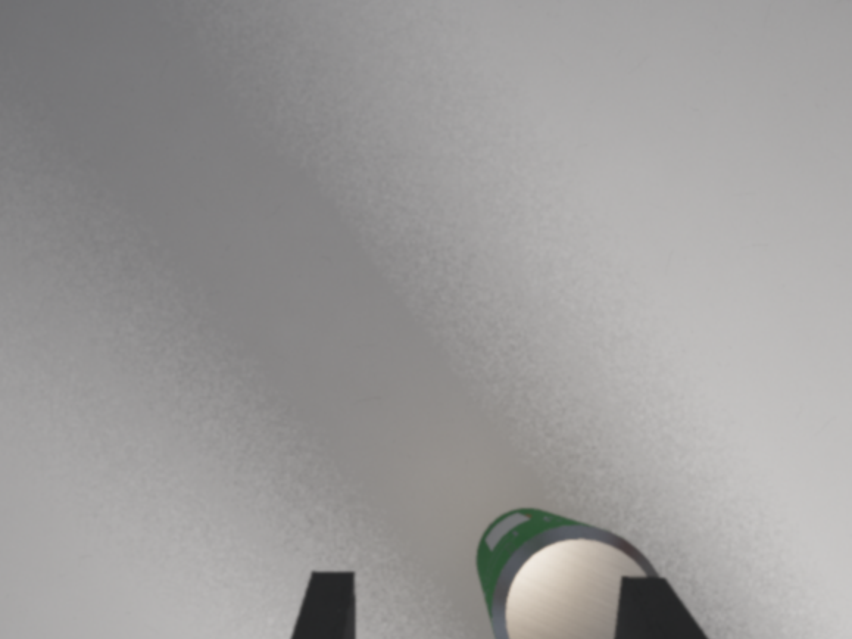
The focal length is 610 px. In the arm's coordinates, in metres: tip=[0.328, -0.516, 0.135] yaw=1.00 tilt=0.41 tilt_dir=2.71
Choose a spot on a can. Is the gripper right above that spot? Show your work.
Can: pixel (558, 604)
Spot straight below the gripper: (467, 538)
Error right in the picture ≈ 0.023 m
Error up in the picture ≈ -0.007 m
Picture right, in the arm's axes = (cos(yaw), sin(yaw)) = (cos(1.00), sin(1.00)) = (0.540, 0.841)
Picture up, in the arm's axes = (-sin(yaw), cos(yaw)) = (-0.841, 0.540)
Move = error right × picture right + error up × picture up = 0.023 × (0.540, 0.841) + (-0.007) × (-0.841, 0.540) = (0.018, 0.016) m
New position = tip + move = (0.328, -0.516) + (0.018, 0.016) = (0.346, -0.500) m
Length of the move = √(0.018² + 0.016²) = 0.024 m
Lined up (within 0.02 m)? 0.024 ≥ 0.02, so no
